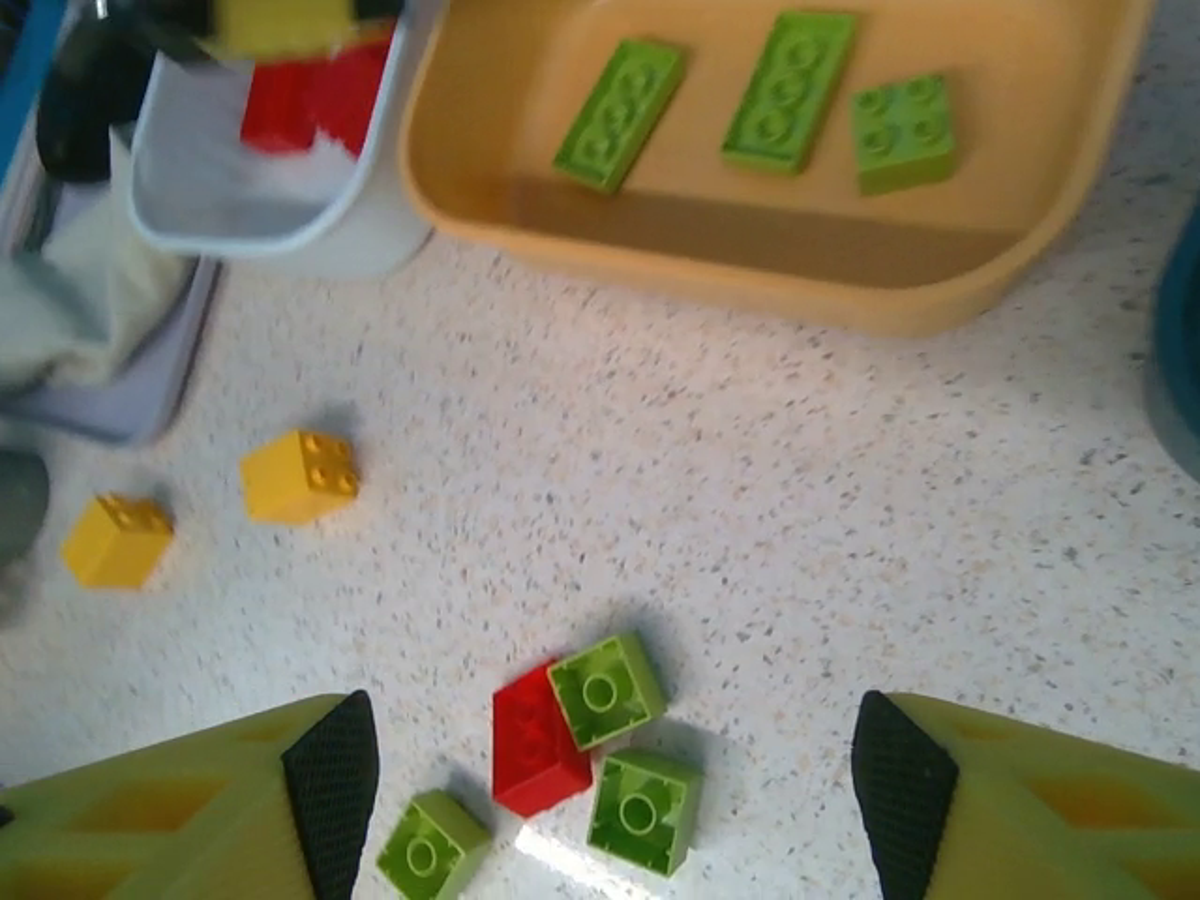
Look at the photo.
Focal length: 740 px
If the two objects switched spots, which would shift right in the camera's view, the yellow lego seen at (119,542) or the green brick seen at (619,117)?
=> the yellow lego
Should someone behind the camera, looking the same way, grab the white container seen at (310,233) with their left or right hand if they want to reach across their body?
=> right
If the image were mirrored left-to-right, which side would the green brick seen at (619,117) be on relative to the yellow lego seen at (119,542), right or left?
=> left
